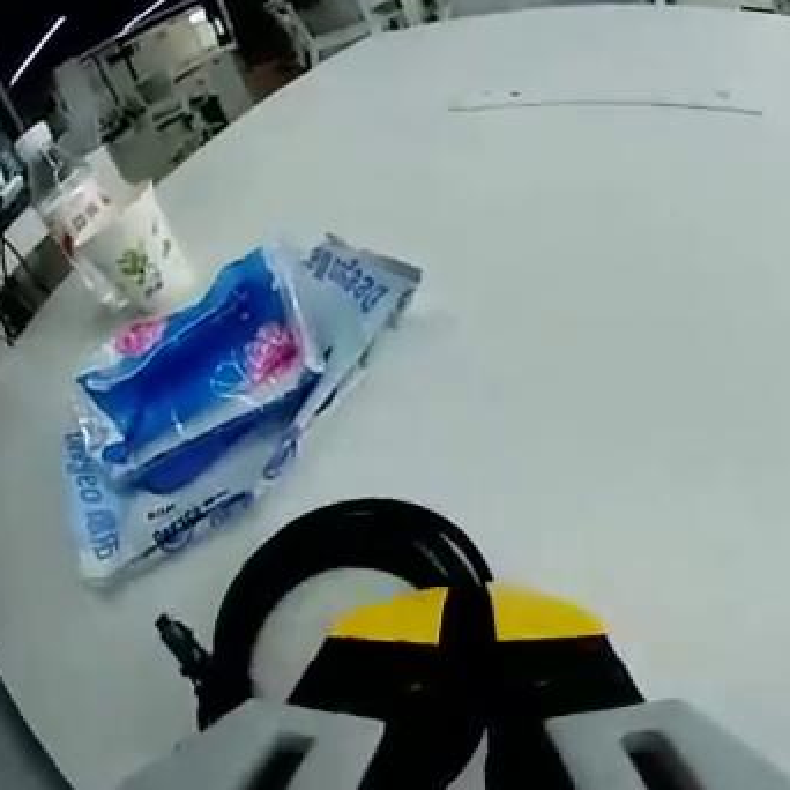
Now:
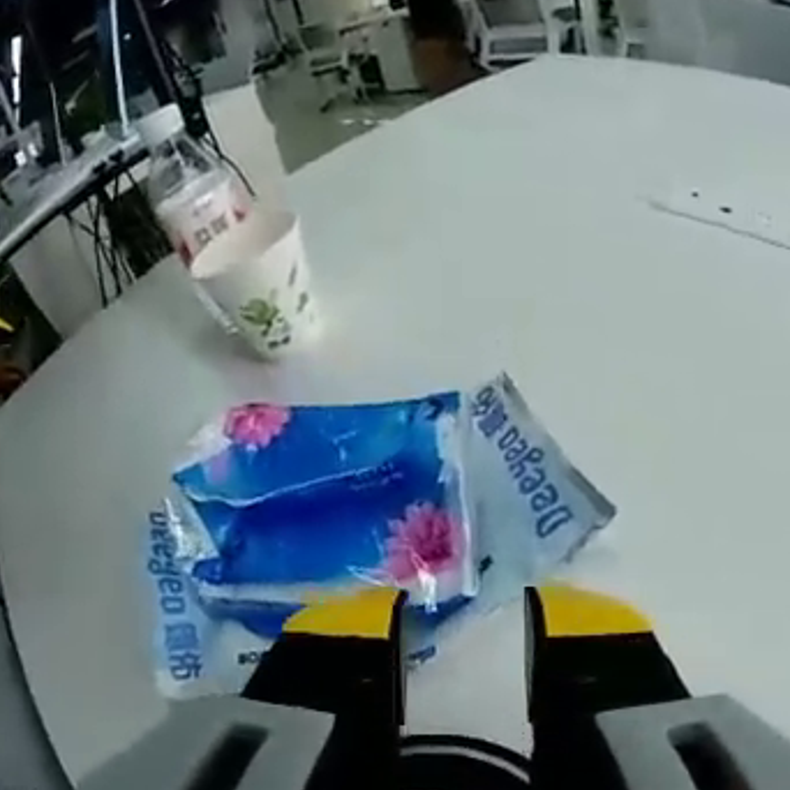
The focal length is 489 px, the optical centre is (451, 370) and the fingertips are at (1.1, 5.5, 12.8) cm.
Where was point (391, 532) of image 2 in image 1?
[247, 352]
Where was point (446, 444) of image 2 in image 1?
[275, 262]
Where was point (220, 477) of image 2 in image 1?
[115, 370]
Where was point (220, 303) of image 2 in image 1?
[101, 267]
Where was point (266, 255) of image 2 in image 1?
[129, 211]
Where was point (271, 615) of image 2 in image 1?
[167, 466]
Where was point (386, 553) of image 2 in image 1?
[245, 369]
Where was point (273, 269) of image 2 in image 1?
[137, 221]
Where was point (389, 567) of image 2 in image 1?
[249, 379]
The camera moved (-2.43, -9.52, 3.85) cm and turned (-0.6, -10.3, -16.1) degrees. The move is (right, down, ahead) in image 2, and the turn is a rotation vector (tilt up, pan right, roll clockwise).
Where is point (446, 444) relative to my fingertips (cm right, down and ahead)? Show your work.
Match in image 1: (275, 262)
Lens distortion: small
With the camera's turn undone = (275, 262) rotated by (0.6, 10.3, 16.1) degrees = (403, 230)
Shift in y = 230 − 444 = -214 px
Pixels from centre = 230 − 370 = -140 px
Depth = (focal length × move down − pixels from centre × move ahead) ÷ shift = (489 × (-9.52) − (-140) × 3.85) ÷ (-214) = (-4655.28 − (-539)) ÷ (-214) = -4116.28 ÷ (-214) = 19.2 cm
Right of the camera = (x − centre x) × depth ÷ focal length = (446 − 451) × 19.2 ÷ 489 = -0.2 cm
Down from the camera = (y − centre y) × depth ÷ focal length = (444 − 370) × 19.2 ÷ 489 = 2.9 cm
From the fingertips = (right, down, depth) − fingertips = (-0.2, 2.9, 19.2) − (1.1, 5.5, 12.8) = (-1.3, -2.6, 6.4) cm
Between the fingers? no
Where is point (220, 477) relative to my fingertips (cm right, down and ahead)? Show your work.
Match in image 1: (115, 370)
Lens distortion: too large to triangulate
Depth ≈ 20.4 cm
Right of the camera ≈ -10.7 cm
Down from the camera ≈ 4.9 cm
From the fingertips = (right, down, depth) − fingertips = (-10.7, 4.9, 20.4) − (1.1, 5.5, 12.8) = (-11.8, -0.6, 7.6) cm
Between the fingers? no
